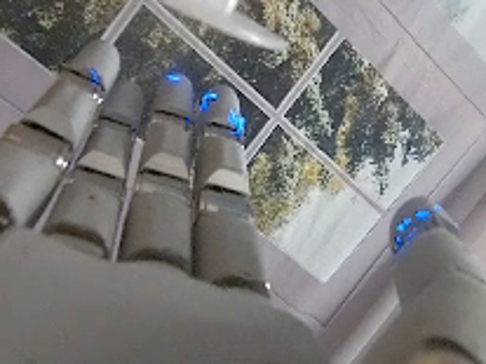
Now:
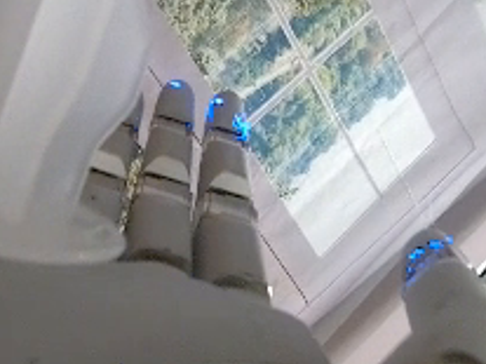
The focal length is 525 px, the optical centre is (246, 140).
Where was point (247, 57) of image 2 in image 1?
out of view
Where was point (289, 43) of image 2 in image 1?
out of view
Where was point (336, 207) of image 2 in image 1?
out of view
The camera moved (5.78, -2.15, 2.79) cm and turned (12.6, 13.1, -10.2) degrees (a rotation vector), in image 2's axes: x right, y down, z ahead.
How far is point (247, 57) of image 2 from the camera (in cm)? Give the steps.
Match in image 1: out of view, so can't triangulate
Depth ~ 60.3 cm
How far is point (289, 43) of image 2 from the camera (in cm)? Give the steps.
Match in image 1: out of view, so can't triangulate
Depth ~ 62.3 cm
